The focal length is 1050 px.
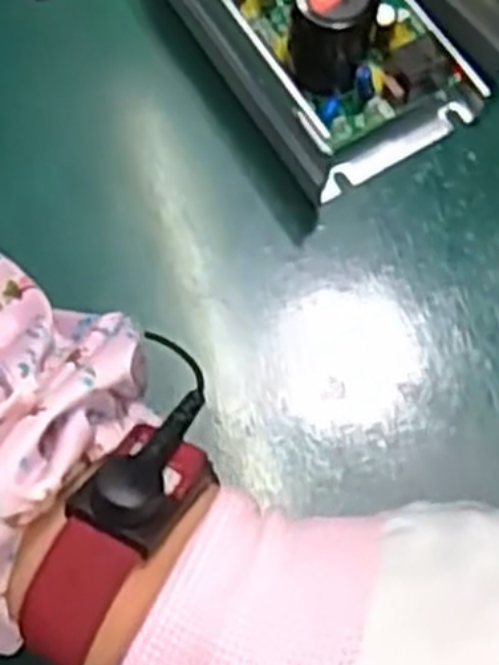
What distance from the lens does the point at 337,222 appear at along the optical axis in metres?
0.364

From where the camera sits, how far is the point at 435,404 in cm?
34.9

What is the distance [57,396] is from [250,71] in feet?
0.503

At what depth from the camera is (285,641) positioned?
23.5 centimetres

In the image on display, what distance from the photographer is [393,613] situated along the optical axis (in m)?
0.232

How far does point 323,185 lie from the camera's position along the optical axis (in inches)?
13.95

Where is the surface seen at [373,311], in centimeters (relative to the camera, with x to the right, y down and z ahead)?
(4.2, -0.8, 35.4)

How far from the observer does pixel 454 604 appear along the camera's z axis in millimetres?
229

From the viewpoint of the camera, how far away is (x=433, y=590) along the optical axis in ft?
0.768

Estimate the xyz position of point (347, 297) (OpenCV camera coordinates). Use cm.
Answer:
(3.3, -1.2, 35.5)

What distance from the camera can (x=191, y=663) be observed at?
0.237 m

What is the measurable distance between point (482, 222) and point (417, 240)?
0.081 feet

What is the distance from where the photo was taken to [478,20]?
0.380 m

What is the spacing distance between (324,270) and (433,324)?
4.1 centimetres

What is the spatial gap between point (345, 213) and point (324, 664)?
175mm

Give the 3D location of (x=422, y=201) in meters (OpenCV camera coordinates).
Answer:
(0.061, -0.046, 0.366)

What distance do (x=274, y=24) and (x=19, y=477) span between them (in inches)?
8.39
